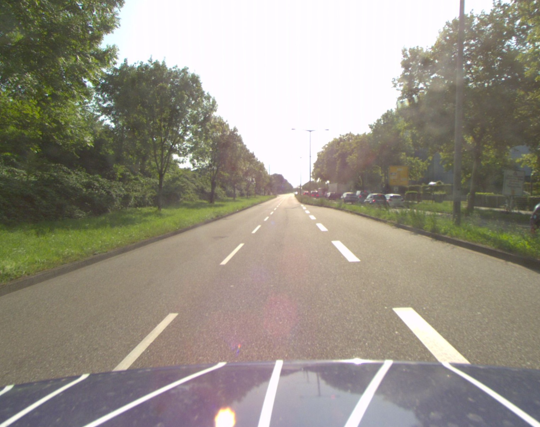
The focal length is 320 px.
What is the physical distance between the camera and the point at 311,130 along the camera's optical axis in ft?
144

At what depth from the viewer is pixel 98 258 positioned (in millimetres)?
8298

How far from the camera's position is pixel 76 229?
496 inches

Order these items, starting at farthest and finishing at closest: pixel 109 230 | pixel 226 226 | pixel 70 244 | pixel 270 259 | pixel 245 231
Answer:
pixel 226 226 > pixel 245 231 > pixel 109 230 > pixel 70 244 > pixel 270 259

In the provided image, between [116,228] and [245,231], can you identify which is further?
[245,231]

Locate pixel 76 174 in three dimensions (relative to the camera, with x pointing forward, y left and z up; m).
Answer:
(21.49, 12.63, 2.60)

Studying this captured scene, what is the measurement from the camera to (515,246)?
7062 millimetres

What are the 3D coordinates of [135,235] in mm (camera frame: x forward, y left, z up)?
(11506, 4694, -750)

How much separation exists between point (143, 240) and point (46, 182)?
29.1 ft

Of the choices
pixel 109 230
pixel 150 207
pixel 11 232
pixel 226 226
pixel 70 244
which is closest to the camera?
pixel 70 244

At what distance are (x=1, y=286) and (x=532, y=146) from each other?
27584 millimetres

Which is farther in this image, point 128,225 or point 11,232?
point 128,225

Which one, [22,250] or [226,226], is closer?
[22,250]

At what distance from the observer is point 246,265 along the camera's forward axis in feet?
25.2

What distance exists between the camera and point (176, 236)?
43.5 ft

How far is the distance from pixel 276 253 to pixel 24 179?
1442 centimetres

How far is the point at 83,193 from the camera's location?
18773 mm

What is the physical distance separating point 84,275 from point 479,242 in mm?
9354

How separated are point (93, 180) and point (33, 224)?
9.73 metres

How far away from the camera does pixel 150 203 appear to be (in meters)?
25.3

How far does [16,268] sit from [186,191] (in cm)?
2937

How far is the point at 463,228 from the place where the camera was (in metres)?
10.1

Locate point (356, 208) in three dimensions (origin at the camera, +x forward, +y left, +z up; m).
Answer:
(22.98, -6.22, 0.38)
